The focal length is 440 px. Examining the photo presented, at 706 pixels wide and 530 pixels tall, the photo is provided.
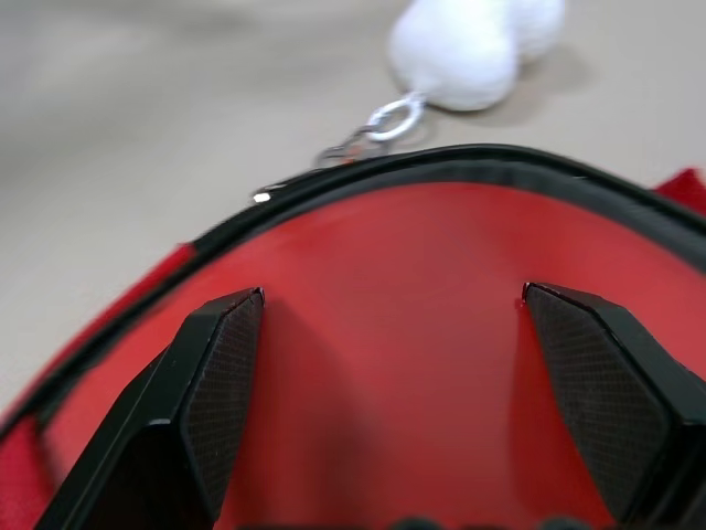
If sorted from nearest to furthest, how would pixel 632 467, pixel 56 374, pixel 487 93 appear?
pixel 632 467 → pixel 56 374 → pixel 487 93

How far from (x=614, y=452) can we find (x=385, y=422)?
0.132 ft

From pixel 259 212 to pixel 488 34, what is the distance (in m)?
0.10

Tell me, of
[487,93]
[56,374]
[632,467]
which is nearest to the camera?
[632,467]

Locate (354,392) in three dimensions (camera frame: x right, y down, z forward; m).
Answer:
(0.001, 0.027, 0.092)

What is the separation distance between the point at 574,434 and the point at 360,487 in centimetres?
4.0

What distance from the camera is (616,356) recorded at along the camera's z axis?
0.07m

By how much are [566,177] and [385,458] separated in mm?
92

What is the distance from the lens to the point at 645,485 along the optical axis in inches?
2.43

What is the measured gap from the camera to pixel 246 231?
0.379 ft

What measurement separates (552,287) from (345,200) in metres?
0.06

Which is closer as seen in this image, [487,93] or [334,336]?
[334,336]

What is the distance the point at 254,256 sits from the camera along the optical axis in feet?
0.37

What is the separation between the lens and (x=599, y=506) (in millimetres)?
76

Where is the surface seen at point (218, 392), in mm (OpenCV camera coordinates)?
(-21, 21, 70)

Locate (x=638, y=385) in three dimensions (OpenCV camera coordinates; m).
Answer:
(0.042, 0.018, 0.062)

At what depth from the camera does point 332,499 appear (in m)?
0.08

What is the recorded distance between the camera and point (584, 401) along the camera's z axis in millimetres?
76

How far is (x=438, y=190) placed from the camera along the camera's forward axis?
0.12 metres

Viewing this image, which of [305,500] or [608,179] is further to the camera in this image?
[608,179]

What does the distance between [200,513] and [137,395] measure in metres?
0.02

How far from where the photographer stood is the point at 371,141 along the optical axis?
6.63 inches
